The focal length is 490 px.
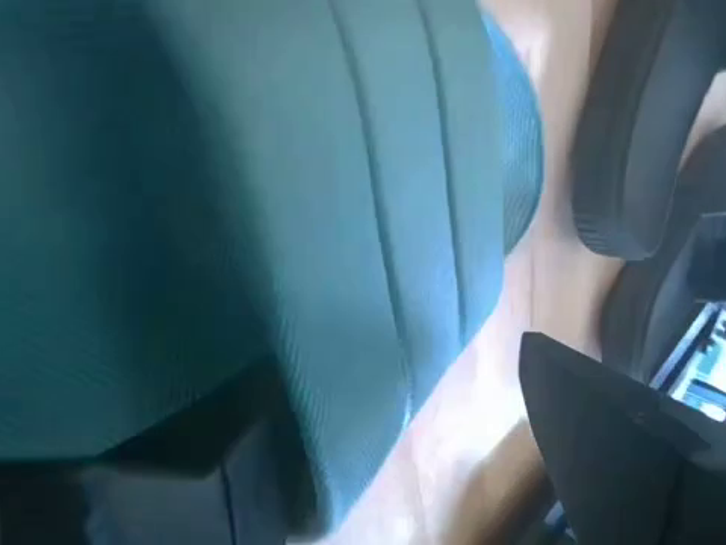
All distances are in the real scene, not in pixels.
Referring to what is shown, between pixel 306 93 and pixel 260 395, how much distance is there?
4.6 centimetres

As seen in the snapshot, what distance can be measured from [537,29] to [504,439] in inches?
8.22

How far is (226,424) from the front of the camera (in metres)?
0.06

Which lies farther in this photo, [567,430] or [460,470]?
[460,470]

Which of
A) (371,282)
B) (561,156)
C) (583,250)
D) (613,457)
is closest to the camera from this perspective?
(613,457)

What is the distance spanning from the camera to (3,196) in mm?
82

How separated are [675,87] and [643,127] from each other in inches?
1.30

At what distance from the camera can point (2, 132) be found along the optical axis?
80 millimetres

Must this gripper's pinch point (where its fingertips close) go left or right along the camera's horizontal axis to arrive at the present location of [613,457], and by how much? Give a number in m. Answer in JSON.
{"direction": "right", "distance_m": 0.023}

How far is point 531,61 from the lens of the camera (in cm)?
18.9

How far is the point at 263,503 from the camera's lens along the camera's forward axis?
0.07 m

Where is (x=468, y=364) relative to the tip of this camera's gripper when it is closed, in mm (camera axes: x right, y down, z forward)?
(34, 23, 116)

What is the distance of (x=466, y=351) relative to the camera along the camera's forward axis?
221 mm

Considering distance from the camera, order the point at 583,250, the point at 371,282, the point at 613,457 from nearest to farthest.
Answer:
the point at 613,457 → the point at 371,282 → the point at 583,250

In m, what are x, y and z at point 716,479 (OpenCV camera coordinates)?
(0.040, 0.024, 0.054)

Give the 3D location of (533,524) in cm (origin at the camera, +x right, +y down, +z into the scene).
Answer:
(10.5, 15.4, 29.6)

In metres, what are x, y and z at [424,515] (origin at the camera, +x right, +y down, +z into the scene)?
(0.030, 0.118, 0.238)

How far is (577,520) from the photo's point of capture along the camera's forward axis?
83 millimetres

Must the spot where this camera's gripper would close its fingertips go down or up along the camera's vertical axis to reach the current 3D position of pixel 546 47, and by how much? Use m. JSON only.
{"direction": "up", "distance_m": 0.109}

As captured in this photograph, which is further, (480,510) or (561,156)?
(480,510)

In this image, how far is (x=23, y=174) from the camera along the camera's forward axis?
0.08 m

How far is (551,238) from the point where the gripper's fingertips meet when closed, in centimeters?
16.0

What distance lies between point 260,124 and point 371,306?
39 millimetres

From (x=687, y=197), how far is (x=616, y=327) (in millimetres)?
108

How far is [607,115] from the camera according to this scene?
21.9 centimetres

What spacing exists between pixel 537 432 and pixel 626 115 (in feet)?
0.57

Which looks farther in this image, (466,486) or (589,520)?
(466,486)
